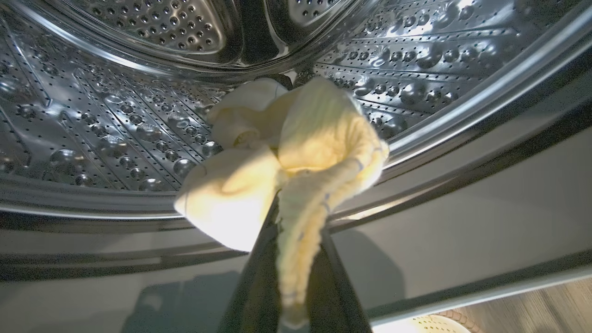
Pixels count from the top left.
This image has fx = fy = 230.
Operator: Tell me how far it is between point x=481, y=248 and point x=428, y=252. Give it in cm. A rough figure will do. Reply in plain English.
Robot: Close to 2cm.
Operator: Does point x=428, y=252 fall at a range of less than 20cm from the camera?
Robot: Yep
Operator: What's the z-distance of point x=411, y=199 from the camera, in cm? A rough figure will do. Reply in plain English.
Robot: The camera is 13cm from point x=411, y=199.
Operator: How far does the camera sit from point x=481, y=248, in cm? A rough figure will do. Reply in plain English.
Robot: I'd estimate 10cm.
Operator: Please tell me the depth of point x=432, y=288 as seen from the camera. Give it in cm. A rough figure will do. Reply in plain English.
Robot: It's 11cm away.
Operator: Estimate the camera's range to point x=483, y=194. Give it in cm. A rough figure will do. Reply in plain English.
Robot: It's about 11cm away.
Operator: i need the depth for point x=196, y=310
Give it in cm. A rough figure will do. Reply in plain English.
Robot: The camera is 13cm from point x=196, y=310.
